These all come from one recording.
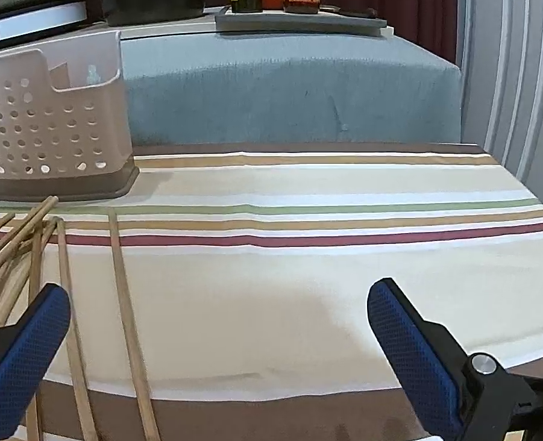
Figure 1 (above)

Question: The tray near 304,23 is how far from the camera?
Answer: I'd estimate 20.7 inches.

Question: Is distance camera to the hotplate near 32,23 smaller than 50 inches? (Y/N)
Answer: Y

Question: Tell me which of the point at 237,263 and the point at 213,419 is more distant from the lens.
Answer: the point at 237,263

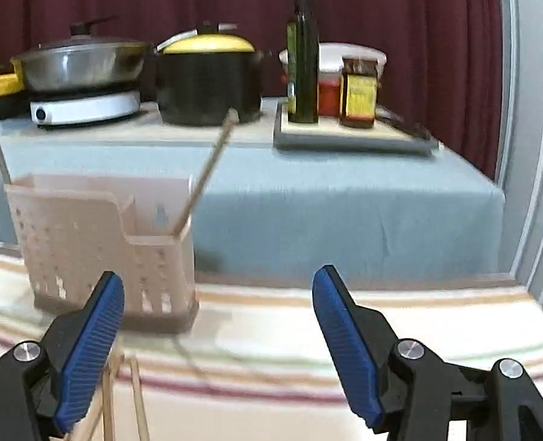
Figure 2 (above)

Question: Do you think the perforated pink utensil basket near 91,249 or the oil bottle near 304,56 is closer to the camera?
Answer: That would be the perforated pink utensil basket.

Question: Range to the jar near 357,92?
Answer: Depth: 23.7 inches.

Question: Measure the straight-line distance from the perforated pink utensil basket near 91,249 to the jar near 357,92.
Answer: About 19.6 inches.

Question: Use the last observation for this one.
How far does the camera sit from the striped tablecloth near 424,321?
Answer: Around 14.6 inches.

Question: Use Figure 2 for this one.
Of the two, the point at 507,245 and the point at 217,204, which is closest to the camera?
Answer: The point at 217,204 is nearer.

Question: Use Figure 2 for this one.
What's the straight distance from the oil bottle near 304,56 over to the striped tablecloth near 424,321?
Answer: It comes to 18.5 inches.

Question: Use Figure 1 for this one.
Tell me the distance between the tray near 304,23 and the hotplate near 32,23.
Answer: Somewhere around 20.1 inches.

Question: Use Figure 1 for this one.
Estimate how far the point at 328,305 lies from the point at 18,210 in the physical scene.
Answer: Best guess: 11.3 inches.

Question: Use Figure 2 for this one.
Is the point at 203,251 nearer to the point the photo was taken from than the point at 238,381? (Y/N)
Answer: N

